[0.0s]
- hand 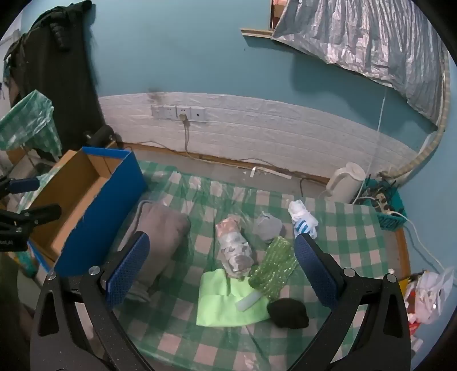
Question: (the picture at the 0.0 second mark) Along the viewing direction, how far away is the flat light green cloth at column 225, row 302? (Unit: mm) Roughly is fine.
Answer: 248

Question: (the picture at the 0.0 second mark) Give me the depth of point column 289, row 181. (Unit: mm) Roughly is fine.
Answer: 950

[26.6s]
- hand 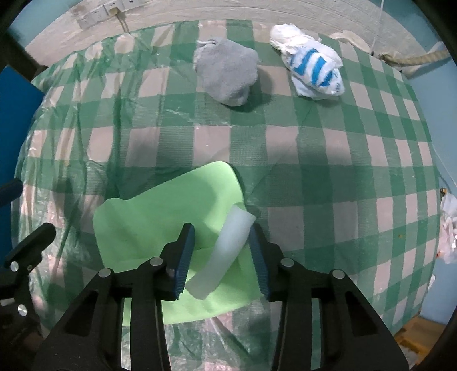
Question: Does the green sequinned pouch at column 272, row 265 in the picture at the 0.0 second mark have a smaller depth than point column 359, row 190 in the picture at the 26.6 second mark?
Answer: No.

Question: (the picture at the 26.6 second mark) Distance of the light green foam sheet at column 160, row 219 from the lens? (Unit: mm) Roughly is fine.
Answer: 126

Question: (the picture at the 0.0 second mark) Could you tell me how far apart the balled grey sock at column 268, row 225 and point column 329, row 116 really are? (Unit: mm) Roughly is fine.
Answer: 668

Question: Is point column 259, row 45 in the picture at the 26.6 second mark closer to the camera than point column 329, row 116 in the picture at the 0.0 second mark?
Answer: Yes.

